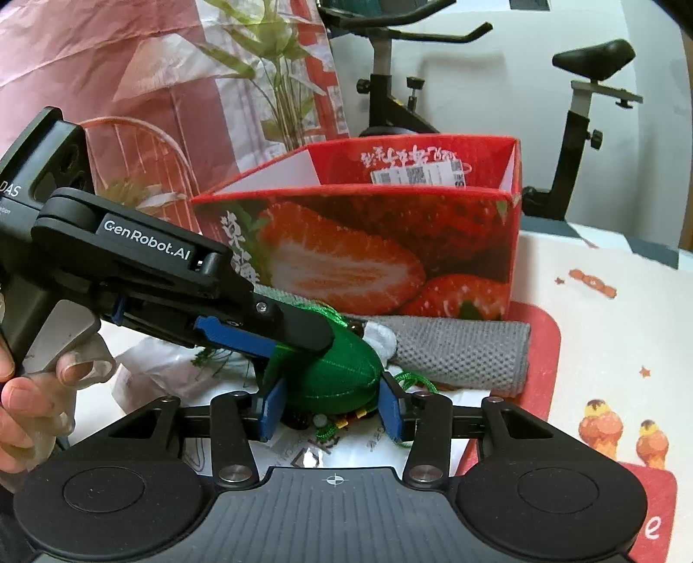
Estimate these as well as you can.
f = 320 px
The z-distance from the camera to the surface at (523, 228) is 380 millimeters.
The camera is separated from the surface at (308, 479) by 61 millimeters.
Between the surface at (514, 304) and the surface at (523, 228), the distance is 184 millimeters.
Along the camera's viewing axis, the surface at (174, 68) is 439 millimeters out.
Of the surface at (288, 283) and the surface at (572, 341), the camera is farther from the surface at (288, 283).
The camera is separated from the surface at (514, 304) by 260 millimeters.
